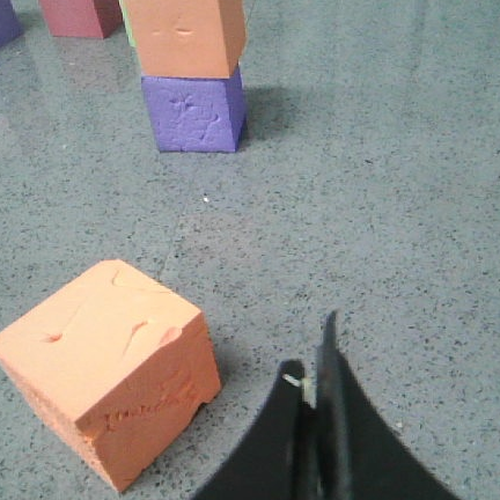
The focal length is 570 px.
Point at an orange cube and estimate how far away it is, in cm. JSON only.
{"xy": [111, 360], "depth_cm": 22.0}
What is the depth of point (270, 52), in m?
0.55
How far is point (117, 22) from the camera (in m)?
0.60
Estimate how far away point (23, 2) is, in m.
0.67
